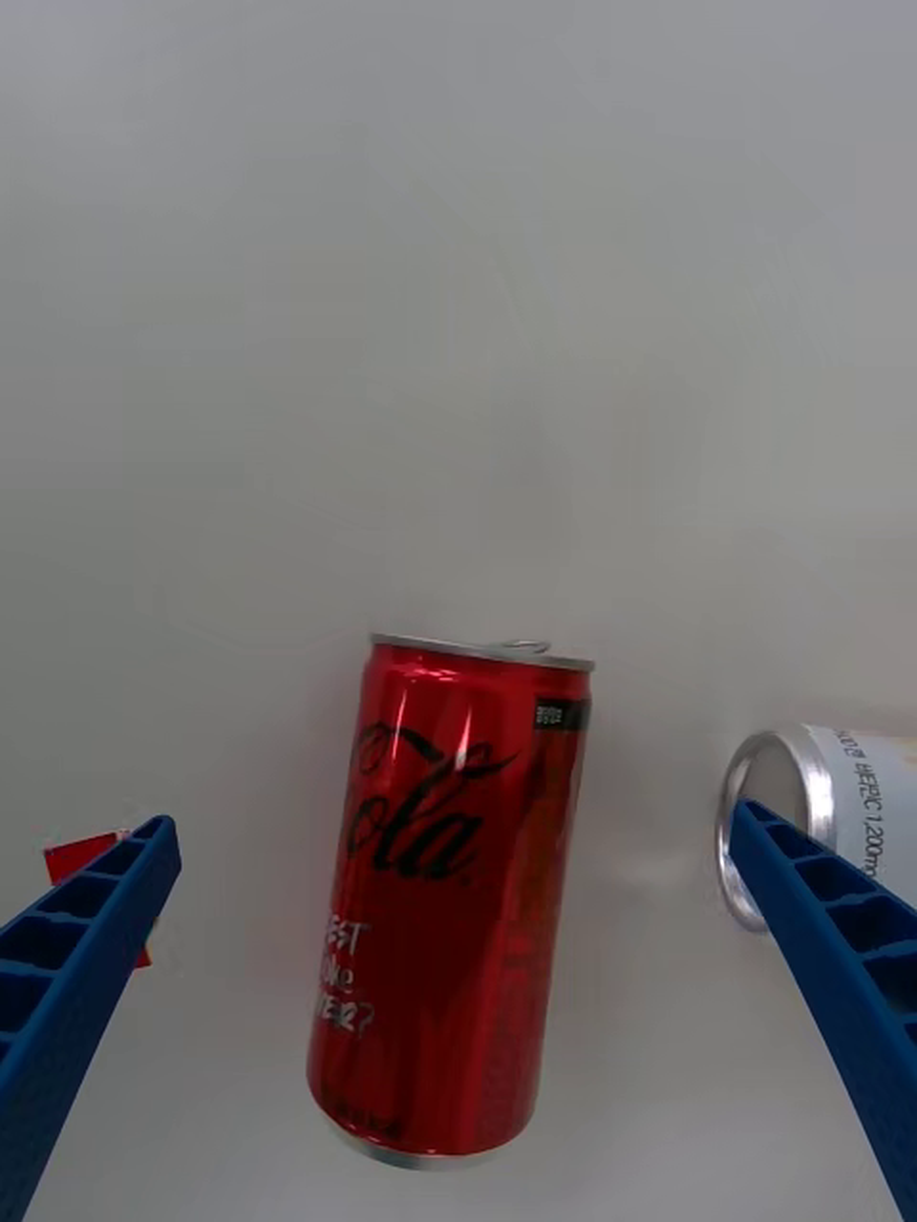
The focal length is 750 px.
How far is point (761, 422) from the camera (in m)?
0.207
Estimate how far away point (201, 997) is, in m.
0.195
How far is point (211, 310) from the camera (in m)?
0.199
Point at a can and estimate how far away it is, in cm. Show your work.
Location: (438, 951)
Edges: (409, 1164), (481, 648)
Size in pixels = sqrt((481 - 409)^2 + (1164 - 648)^2) = 521 px
Actual size ≈ 10.2 cm
Distance from the camera = focal length * actual size / size in pixels = 750 * 10.2 / 521 = 14.7 cm
